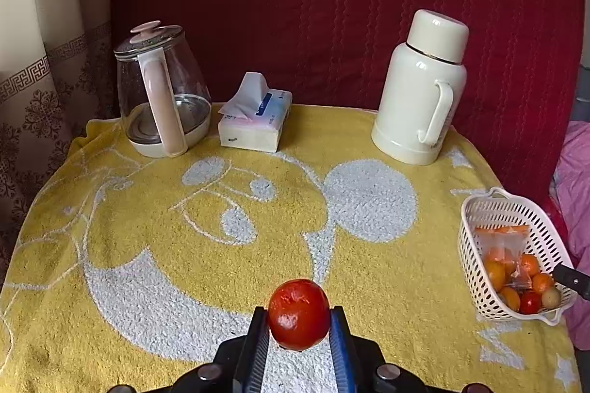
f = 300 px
The breadth of the red fruit at (300, 312) is about 24 mm.
In camera coordinates, the yellow towel at (140, 261) has a depth of 313 mm.
Of the white basket and the red fruit at (300, 312), the camera is closer to the red fruit.
Measured in 3D, the distance from the yellow towel at (140, 261) to the white basket at (496, 209) is 449 mm.
